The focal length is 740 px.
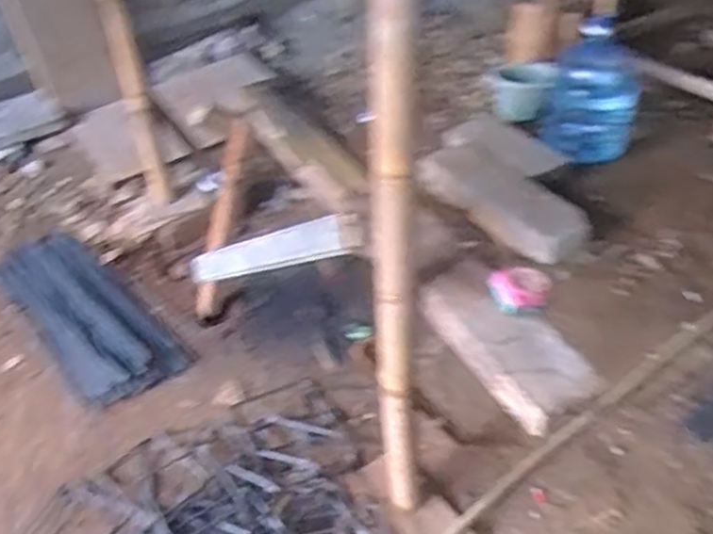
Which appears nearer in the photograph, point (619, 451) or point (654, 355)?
point (619, 451)

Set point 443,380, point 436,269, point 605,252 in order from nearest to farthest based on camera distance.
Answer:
point 436,269 < point 443,380 < point 605,252

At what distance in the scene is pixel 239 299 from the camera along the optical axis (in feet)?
6.771

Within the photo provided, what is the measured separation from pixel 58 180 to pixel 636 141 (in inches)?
80.44

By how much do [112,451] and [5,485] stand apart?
0.255 meters

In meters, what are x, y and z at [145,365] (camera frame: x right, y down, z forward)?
(-0.546, 0.257, 1.884)

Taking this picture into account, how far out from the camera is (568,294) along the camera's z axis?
2099mm

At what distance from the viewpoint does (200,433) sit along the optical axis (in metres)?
1.742

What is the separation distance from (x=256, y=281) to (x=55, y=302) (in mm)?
570

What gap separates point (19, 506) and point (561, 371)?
120.3 centimetres

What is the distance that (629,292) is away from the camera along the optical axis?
2.116m

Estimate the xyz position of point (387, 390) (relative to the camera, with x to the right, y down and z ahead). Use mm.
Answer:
(51, 219, 1343)

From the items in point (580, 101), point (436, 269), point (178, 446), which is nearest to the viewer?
point (436, 269)

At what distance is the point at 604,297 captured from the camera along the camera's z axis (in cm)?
210.3

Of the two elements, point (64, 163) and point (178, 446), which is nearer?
point (178, 446)

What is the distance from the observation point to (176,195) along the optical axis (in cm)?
225.5

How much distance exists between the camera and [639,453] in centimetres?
179.6

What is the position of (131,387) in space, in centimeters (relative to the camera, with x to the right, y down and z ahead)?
(-56.9, 30.6, 183.8)

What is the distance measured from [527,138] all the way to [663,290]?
896 millimetres

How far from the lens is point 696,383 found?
194.6cm

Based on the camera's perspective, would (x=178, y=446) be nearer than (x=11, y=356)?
Yes

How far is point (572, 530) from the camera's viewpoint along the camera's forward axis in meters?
1.626

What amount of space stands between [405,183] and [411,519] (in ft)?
2.826
